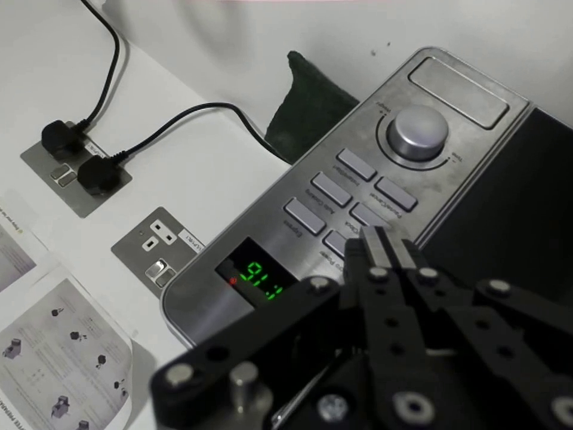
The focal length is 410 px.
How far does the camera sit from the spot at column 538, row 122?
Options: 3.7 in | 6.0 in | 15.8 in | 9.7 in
9.7 in
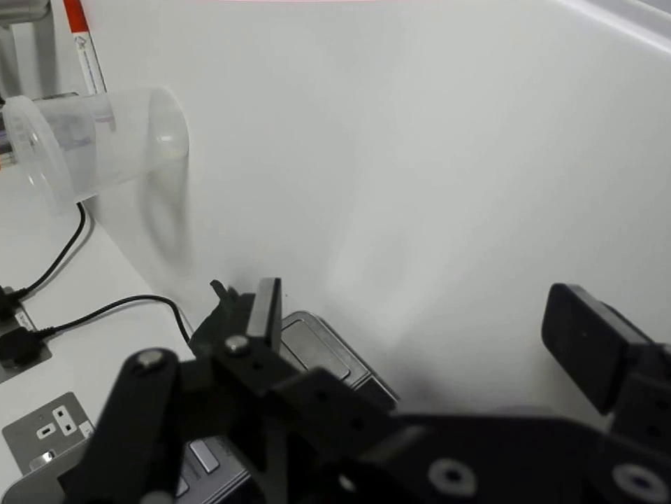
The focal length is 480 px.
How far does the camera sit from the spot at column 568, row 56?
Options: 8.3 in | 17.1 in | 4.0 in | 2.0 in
8.3 in
